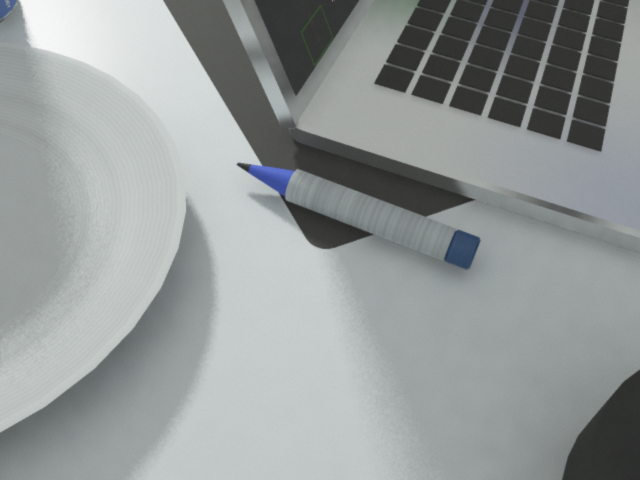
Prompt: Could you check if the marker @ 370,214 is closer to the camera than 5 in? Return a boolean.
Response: false

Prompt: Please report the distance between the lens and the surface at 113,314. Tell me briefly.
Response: 10 in or so.

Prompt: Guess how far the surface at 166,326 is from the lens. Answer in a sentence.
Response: I'd estimate 10 in.

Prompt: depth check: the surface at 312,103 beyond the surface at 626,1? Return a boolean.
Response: false

